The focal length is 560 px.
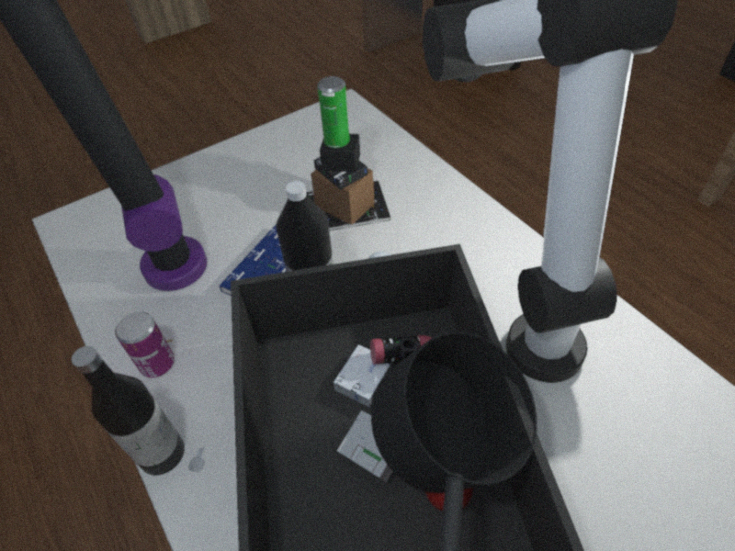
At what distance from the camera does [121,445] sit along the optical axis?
81.8 cm

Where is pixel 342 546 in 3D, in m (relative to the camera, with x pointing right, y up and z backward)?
(-0.037, -0.399, -0.817)

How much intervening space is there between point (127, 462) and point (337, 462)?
1.048 m

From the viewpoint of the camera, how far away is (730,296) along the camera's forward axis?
6.459ft

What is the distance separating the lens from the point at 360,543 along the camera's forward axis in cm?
81.9

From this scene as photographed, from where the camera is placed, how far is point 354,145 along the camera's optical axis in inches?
44.82

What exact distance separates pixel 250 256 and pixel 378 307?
12.39 inches

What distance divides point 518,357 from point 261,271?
537mm

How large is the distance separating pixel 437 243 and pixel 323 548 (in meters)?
0.648

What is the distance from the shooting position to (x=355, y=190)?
3.882ft

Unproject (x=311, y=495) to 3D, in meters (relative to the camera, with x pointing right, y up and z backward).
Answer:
(-0.087, -0.343, -0.867)

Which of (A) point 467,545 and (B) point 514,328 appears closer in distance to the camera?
(A) point 467,545

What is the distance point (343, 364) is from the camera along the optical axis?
1.018m

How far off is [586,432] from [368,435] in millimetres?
362

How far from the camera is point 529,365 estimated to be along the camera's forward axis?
0.965 meters

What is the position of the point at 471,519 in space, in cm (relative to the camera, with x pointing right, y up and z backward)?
(15.6, -36.6, -83.5)

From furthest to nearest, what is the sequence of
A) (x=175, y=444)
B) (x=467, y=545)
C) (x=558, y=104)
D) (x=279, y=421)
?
(x=279, y=421)
(x=175, y=444)
(x=467, y=545)
(x=558, y=104)

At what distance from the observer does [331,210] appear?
1253mm

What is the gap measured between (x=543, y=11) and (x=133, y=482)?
159.9 centimetres

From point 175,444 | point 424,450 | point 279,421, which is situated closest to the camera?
point 424,450

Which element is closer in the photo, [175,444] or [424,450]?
[424,450]

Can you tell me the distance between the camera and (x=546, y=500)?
2.343 feet
